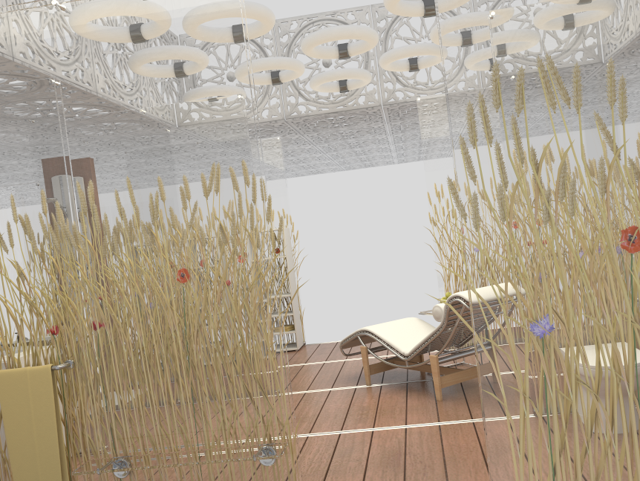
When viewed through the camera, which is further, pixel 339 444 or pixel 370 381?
pixel 370 381

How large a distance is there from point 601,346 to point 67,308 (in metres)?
2.51

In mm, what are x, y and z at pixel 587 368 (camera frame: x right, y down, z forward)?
(714, 341, 1725)

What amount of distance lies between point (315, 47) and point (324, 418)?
337 centimetres

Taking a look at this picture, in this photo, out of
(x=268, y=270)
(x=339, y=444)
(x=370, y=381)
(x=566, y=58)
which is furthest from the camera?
(x=370, y=381)

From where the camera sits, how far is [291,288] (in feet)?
25.7

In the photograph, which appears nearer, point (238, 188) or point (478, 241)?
point (478, 241)

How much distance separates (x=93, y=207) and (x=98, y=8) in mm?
948

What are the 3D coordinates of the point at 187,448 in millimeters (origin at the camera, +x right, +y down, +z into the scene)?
(-641, 1006, 3192)

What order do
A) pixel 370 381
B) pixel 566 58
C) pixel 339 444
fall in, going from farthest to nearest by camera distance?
pixel 370 381 → pixel 339 444 → pixel 566 58

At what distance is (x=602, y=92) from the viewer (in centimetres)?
171

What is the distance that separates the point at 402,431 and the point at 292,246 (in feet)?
13.8

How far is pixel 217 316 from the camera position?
3.16m

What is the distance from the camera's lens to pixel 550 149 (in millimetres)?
1727

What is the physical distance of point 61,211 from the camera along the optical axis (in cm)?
325

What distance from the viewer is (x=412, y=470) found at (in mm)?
3540

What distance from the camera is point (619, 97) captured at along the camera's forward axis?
1.70m

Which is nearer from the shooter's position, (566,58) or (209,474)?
(566,58)

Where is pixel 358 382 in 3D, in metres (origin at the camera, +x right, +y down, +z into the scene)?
(0.34, 1.27, 5.88)

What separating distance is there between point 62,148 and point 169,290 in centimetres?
86

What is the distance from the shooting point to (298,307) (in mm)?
8165

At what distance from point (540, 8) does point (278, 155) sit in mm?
6558

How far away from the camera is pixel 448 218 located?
6.68 m
